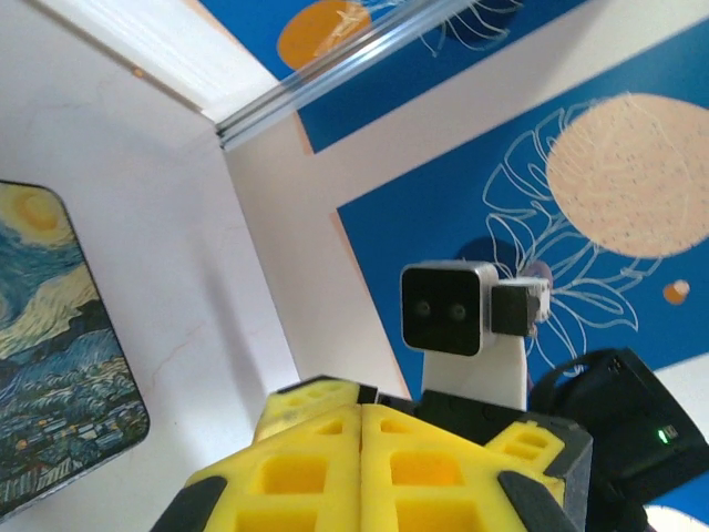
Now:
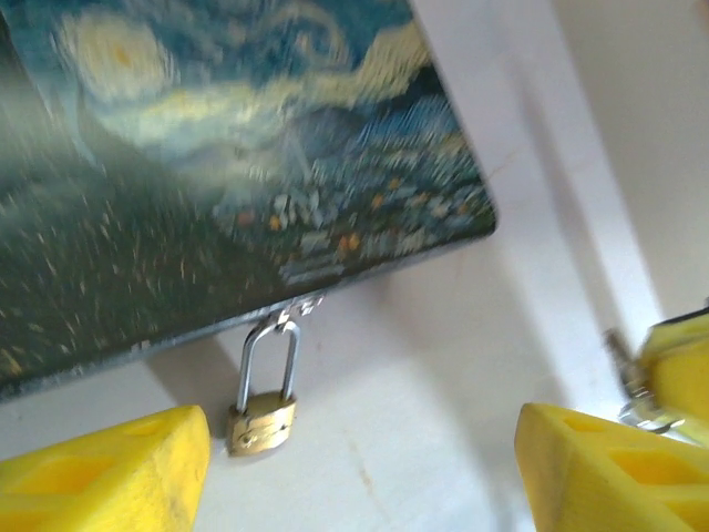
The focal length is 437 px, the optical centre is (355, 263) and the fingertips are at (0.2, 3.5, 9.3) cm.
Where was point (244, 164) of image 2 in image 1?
out of view
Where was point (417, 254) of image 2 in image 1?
[60, 483]
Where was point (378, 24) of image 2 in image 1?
[43, 277]
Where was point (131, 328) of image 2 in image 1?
out of view
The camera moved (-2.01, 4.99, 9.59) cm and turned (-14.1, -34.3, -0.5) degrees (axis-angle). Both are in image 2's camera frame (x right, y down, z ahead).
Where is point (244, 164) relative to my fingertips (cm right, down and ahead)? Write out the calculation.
Same point in image 1: out of view, so can't triangulate
Depth by eye ≈ 15.0 cm
Right of the camera = (x − centre x) × depth ÷ focal length = (244 − 355) × 15.0 ÷ 437 = -3.8 cm
Down from the camera = (y − centre y) × depth ÷ focal length = (164 − 263) × 15.0 ÷ 437 = -3.4 cm
Offset = (right, down, depth) − fingertips = (-3.8, -3.4, 15.0) − (0.2, 3.5, 9.3) = (-4.0, -6.9, 5.7) cm
Would closing now pinch that exact spot? no
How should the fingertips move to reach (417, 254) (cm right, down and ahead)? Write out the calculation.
Same point in image 1: (60, 483)
Lens distortion: small
Corrected for the turn = (60, 483) rotated by (14.1, 34.3, 0.5) degrees = (366, 334)
Shift in y = 334 − 254 = 80 px
Pixels from centre = 334 − 263 = 71 px
Depth = (focal length × move down − pixels from centre × move ahead) ÷ shift = (437 × 4.99 − 71 × 9.59) ÷ 80 = (2180.63 − 680.89) ÷ 80 = 1499.74 ÷ 80 = 18.7 cm
Right of the camera = (x − centre x) × depth ÷ focal length = (417 − 355) × 18.7 ÷ 437 = 2.7 cm
Down from the camera = (y − centre y) × depth ÷ focal length = (254 − 263) × 18.7 ÷ 437 = -0.4 cm
Offset = (right, down, depth) − fingertips = (2.7, -0.4, 18.7) − (0.2, 3.5, 9.3) = (2.5, -3.9, 9.4) cm
Would closing now pinch that exact spot? no
